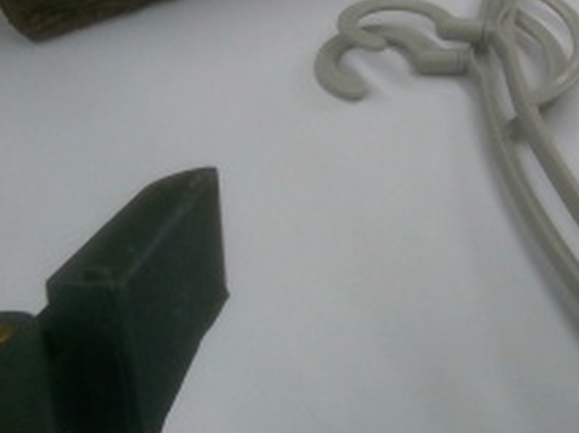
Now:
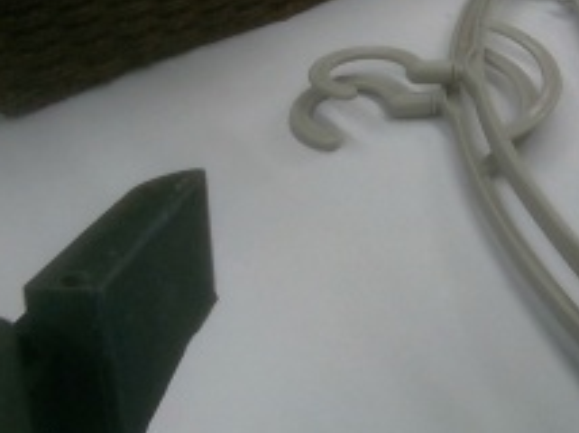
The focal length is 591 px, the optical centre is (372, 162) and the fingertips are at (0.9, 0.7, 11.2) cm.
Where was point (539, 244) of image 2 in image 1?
[558, 214]
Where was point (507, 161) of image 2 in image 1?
[532, 127]
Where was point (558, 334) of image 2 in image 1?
[569, 302]
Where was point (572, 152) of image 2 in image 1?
out of view
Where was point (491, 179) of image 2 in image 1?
[513, 143]
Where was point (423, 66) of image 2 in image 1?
[453, 23]
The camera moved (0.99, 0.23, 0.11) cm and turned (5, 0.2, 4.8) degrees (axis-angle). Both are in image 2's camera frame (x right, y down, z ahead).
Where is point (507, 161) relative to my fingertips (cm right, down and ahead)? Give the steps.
Same point in image 1: (532, 127)
Lens distortion: small
Without the rotation = (532, 127) rotated by (-5, -0.2, -4.8) degrees = (528, 165)
Parallax in x = 528 - 507 = 21 px
Pixels from centre = 528 - 372 = 156 px
Depth = (focal length × move right - pixels from centre × move ahead) / parallax = (591 × 0.99 - 156 × 0.11) / 21 = (585.09 - 17.16) / 21 = 567.93 / 21 = 27.0 cm
Right of the camera = (x - centre x) × depth / focal length = (507 - 372) × 27.0 / 591 = 6.2 cm
Down from the camera = (y - centre y) × depth / focal length = (161 - 162) × 27.0 / 591 = 0.0 cm
Offset = (right, down, depth) - fingertips = (6.2, 0.0, 27.0) - (0.9, 0.7, 11.2) = (5.3, -0.7, 15.8) cm
Between the fingers? no
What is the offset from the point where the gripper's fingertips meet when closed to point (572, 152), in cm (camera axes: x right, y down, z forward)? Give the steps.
Same point in image 1: out of view, so can't triangulate
Estimated depth ≈ 29.8 cm
Right of the camera = (x - centre x) × depth / focal length = (572 - 372) × 29.8 / 591 = 10.1 cm
Down from the camera = (y - centre y) × depth / focal length = (152 - 162) × 29.8 / 591 = -0.5 cm
Offset = (right, down, depth) - fingertips = (10.1, -0.5, 29.8) - (0.9, 0.7, 11.2) = (9.2, -1.2, 18.6) cm
Between the fingers? no
